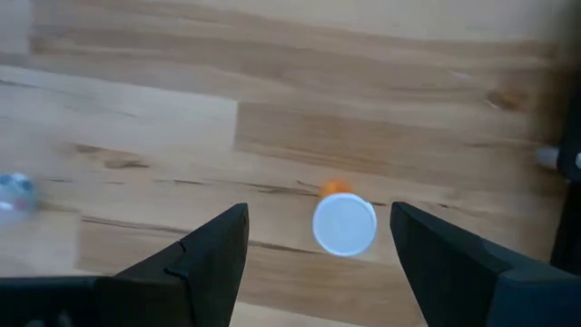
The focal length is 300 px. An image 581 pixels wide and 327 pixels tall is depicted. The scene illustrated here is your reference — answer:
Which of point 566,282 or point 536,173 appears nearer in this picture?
point 566,282

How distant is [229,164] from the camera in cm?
18.9

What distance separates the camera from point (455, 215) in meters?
0.179

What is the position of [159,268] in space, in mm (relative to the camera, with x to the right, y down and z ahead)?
(-28, 22, 60)

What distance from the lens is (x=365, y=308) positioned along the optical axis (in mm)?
190

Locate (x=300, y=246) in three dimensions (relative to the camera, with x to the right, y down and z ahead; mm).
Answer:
(2, 53, 190)

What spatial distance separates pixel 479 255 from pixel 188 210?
17.2 cm

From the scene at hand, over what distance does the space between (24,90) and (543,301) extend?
280mm

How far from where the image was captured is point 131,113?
19.2cm

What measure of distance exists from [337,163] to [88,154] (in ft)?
0.549

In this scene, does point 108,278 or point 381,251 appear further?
point 381,251

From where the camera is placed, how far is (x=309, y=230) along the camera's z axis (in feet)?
0.619

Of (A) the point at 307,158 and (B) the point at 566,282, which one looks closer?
(B) the point at 566,282

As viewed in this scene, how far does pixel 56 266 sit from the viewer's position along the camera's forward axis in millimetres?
207

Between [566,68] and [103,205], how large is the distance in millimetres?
301

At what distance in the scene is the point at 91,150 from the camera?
197 mm

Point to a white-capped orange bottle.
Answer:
(345,222)

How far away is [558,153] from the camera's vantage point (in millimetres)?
156
